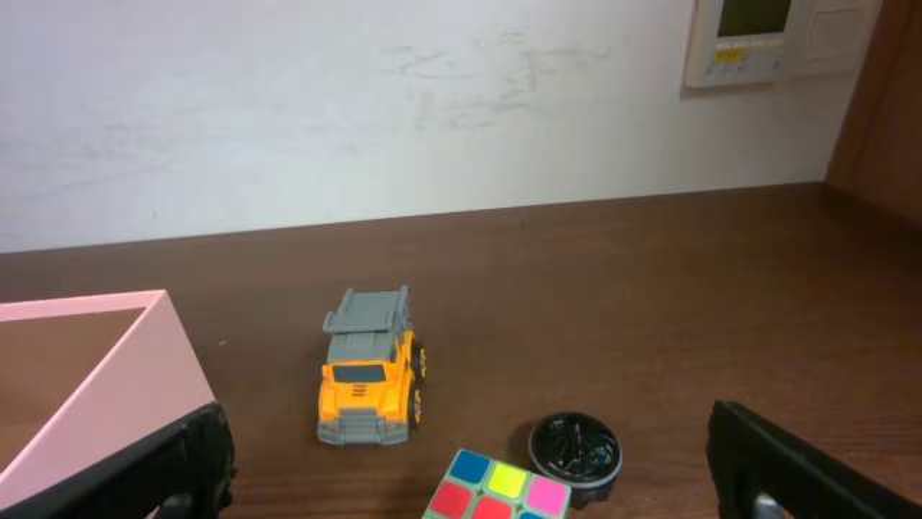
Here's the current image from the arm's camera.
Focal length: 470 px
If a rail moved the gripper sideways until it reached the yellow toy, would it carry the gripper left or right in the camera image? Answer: left
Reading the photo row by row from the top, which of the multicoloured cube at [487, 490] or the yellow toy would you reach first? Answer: the yellow toy
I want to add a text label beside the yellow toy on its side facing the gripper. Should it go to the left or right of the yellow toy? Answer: right
